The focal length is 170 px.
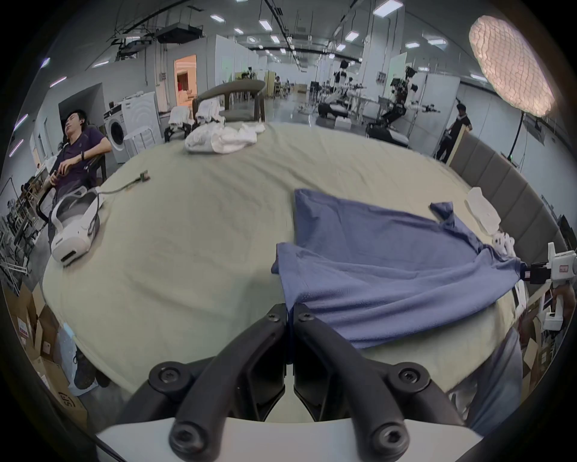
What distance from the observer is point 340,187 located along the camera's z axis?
0.418m

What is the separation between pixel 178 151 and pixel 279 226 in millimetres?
574

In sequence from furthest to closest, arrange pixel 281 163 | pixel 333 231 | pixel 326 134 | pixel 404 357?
pixel 326 134 → pixel 281 163 → pixel 333 231 → pixel 404 357

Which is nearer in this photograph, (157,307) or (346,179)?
(157,307)

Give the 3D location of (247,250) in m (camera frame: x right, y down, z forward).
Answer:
(-0.066, 0.030, 0.268)

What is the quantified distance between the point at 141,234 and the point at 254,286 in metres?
0.266

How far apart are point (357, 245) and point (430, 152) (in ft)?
10.549

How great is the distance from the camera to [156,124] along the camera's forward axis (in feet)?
5.136

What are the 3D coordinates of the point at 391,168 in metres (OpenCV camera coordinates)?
(0.408, -0.249, 0.570)

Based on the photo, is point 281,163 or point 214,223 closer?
point 214,223

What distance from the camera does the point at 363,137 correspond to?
0.848m

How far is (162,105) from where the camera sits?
4.096 metres

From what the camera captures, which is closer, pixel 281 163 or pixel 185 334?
pixel 185 334

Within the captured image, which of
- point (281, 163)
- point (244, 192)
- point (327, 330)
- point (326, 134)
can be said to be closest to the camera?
point (327, 330)

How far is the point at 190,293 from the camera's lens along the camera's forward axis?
0.682 feet

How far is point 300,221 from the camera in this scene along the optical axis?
0.319 meters

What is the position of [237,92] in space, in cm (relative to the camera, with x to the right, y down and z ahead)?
(-50.1, -135.9, 125.0)

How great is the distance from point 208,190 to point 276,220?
191 mm

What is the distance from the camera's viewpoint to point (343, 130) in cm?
273.9

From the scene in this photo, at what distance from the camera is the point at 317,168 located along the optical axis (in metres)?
0.478

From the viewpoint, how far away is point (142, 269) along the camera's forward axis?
21.6cm

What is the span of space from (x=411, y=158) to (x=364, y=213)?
76.6cm

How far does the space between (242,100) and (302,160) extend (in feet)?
21.311
